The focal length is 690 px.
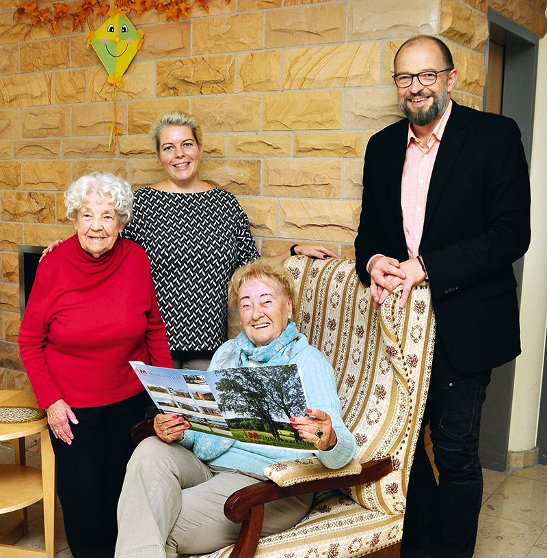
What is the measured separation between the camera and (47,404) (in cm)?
223

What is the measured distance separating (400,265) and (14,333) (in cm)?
228

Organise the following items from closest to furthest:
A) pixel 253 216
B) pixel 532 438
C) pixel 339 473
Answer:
1. pixel 339 473
2. pixel 253 216
3. pixel 532 438

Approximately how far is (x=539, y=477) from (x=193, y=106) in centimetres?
233

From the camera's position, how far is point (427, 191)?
212 cm

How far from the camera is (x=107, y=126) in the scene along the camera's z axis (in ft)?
10.4

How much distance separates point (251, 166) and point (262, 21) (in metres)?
0.56

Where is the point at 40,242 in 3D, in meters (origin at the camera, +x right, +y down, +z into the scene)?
(-1.15, -0.18, 3.44)

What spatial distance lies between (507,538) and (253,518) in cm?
147

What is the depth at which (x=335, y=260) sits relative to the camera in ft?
7.90

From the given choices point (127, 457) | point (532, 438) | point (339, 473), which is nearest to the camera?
point (339, 473)

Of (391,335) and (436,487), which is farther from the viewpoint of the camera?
(436,487)

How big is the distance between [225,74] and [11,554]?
6.59ft

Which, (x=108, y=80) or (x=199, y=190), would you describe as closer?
(x=199, y=190)

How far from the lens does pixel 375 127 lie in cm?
252

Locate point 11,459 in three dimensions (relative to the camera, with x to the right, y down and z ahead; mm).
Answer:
(-1290, 888, 3410)

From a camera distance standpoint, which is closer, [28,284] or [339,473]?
[339,473]

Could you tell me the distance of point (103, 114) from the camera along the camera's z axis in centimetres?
317

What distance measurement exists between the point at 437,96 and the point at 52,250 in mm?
1364

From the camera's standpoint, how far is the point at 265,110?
2.74m

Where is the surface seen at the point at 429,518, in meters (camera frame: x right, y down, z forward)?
(0.54, 0.83, 2.39)

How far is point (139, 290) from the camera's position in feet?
7.64

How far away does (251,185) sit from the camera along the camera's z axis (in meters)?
2.83
